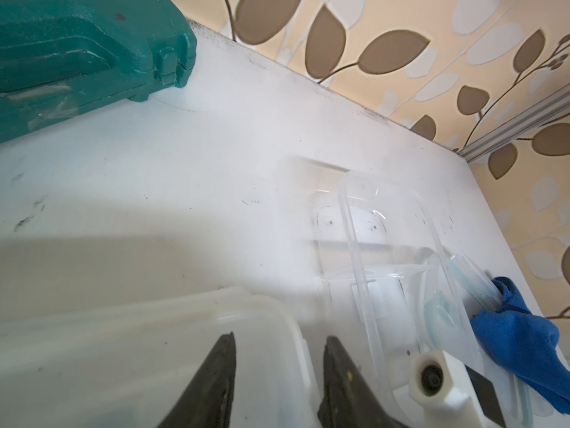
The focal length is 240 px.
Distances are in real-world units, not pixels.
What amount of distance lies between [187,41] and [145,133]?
8.1 centimetres

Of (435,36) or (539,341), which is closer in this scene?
(539,341)

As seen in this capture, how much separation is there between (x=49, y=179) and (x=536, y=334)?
1.766 ft

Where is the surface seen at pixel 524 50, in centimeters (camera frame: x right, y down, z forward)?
(42.8, -27.4, 43.6)

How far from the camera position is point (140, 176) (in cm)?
18.5

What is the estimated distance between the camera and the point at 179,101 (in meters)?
0.234

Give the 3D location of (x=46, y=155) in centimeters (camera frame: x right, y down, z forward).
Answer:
(-16.2, -3.7, 15.8)

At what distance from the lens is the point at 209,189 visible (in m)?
0.212

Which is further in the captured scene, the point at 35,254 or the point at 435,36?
the point at 435,36

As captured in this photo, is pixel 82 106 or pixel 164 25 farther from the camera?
pixel 164 25

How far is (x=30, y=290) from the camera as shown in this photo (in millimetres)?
129

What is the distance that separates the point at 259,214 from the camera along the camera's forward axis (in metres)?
0.229

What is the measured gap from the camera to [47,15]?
0.478ft

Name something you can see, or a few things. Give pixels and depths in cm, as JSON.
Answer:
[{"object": "green tool case", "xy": [48, 55], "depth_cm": 15.8}, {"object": "blue cloth", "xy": [516, 352], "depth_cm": 31.8}]

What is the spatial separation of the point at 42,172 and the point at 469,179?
746 millimetres

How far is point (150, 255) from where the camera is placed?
16.6 cm

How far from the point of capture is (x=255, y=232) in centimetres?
21.8

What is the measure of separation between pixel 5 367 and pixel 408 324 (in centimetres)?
32.5
